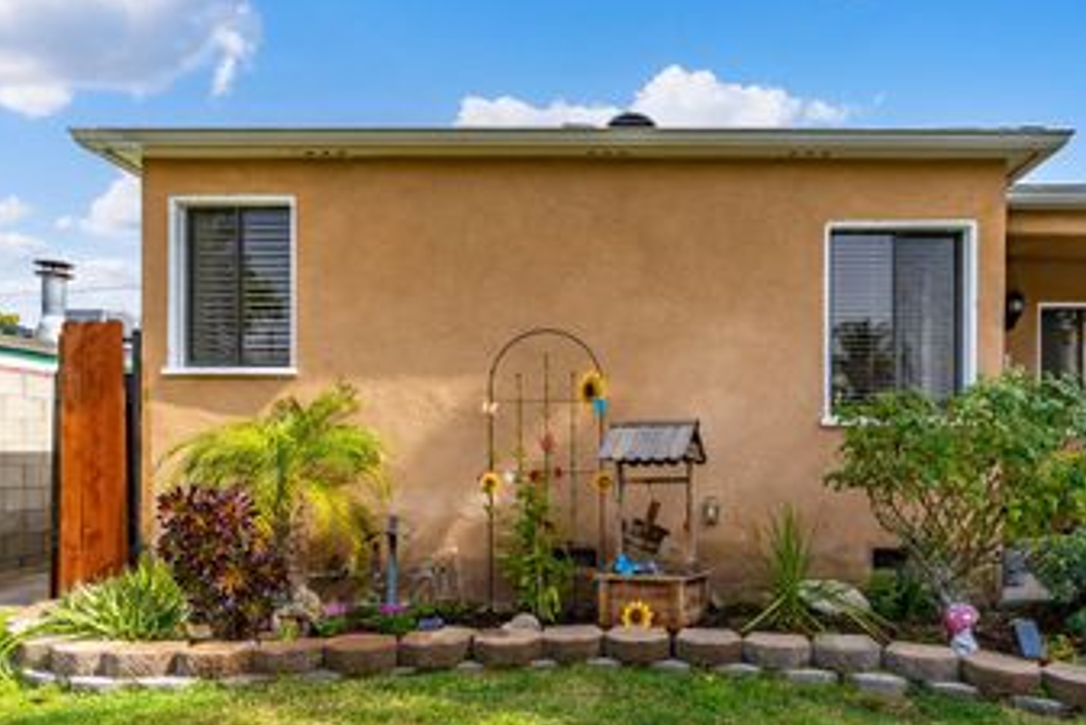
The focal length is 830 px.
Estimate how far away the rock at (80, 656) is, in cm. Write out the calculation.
Endpoints: (50, 657), (101, 657)
Physical size: about 29.8 cm
Size in pixels = 101 - 50 = 51 px
Distance from the camera = focal length * physical size / size in pixels = 830 * 29.8 / 51 = 485.0 cm
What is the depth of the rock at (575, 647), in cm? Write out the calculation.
Endpoints: (542, 644), (601, 644)
Physical size: about 37.4 cm
Size in pixels = 601 - 542 = 59 px
Distance from the camera = focal length * physical size / size in pixels = 830 * 37.4 / 59 = 526.1 cm
